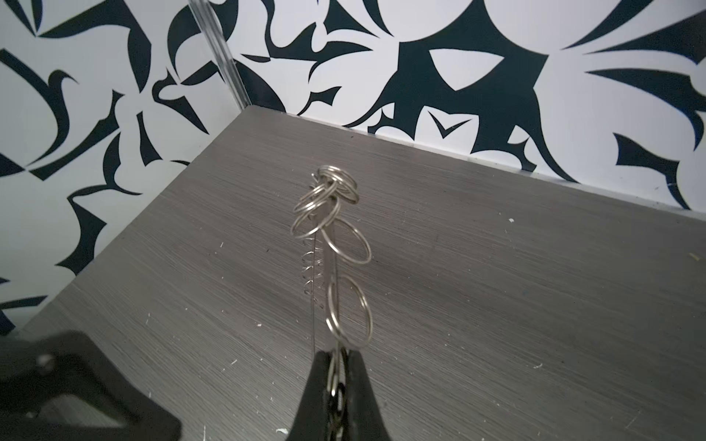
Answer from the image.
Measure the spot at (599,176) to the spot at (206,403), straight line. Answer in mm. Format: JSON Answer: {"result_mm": 733}
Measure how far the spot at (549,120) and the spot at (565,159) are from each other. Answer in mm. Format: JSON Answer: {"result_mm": 82}
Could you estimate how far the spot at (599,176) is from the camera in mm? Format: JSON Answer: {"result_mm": 443}
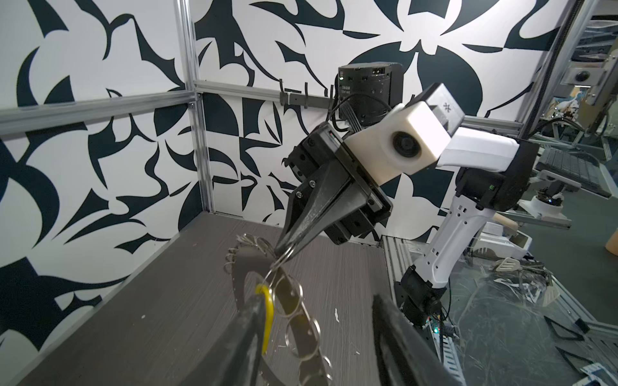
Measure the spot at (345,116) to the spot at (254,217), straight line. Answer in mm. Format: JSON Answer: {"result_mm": 767}
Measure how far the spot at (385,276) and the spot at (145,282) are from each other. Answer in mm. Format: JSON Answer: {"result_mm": 683}
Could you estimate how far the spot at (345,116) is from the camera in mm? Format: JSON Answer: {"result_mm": 238}
